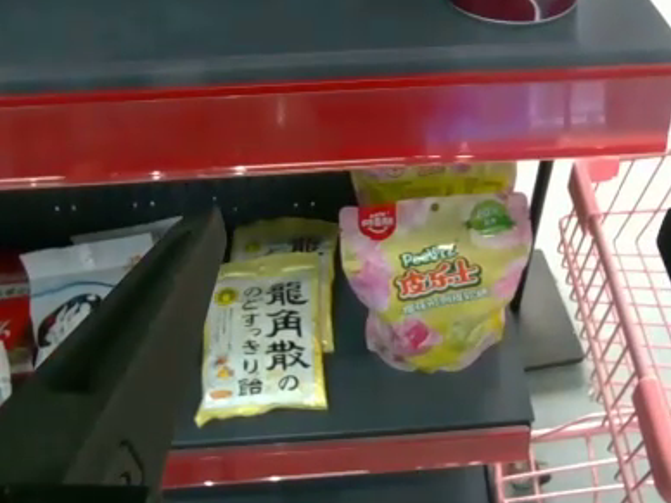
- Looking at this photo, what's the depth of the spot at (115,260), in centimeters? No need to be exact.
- 66 cm.
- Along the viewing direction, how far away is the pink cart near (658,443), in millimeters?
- 312 mm.
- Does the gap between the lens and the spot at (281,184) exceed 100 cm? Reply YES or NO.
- NO.
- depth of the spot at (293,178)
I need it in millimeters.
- 690 mm.
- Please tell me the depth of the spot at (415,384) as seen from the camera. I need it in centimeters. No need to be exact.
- 59 cm.
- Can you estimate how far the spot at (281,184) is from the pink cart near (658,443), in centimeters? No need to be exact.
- 50 cm.
